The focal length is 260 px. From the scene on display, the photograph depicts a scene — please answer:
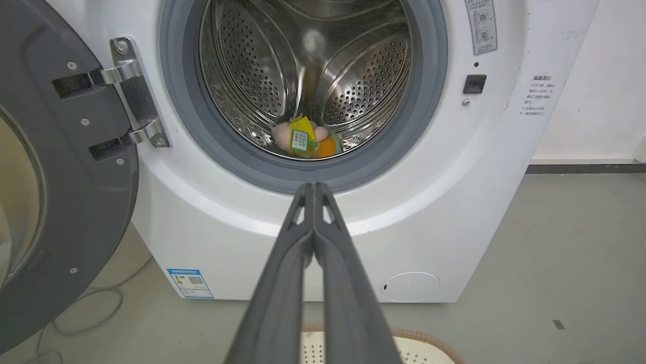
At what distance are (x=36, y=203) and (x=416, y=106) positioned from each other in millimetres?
447

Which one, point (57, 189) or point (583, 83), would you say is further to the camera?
point (583, 83)

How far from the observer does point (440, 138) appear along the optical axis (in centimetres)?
34.7

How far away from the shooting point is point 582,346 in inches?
19.26

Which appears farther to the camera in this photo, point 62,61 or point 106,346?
point 106,346

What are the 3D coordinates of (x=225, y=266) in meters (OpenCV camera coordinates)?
(-0.188, 0.162, 0.491)

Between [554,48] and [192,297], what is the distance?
73.9cm

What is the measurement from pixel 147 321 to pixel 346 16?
0.819 metres

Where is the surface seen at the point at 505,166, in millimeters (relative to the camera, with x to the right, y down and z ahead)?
(246, -21, 344)

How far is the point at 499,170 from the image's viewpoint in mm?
349

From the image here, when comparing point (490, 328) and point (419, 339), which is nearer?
point (419, 339)

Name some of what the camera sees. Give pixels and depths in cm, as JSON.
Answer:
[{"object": "washing machine", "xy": [456, 203], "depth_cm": 38.3}]

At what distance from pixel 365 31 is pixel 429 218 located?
1.477 feet

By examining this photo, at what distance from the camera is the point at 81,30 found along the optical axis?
25.5 centimetres

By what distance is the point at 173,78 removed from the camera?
30.5 centimetres

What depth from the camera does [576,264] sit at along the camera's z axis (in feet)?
2.114

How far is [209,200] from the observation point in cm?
41.5

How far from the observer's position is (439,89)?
12.01 inches
